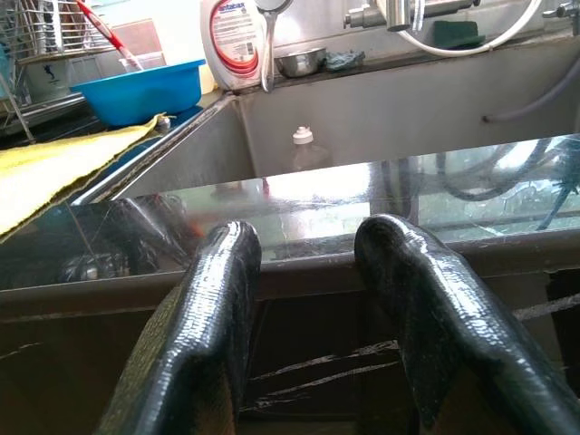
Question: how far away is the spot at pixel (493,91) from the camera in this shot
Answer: 0.544 meters

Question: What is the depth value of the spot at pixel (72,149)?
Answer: 0.348 meters

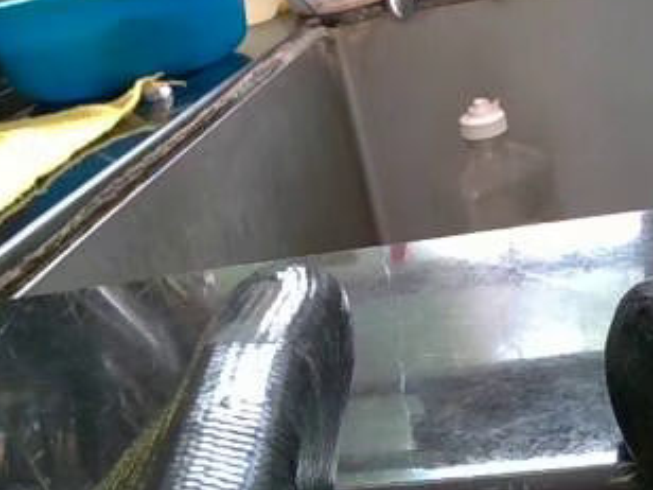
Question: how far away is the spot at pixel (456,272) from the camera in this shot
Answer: 0.165 meters

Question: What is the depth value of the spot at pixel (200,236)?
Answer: 0.368 meters

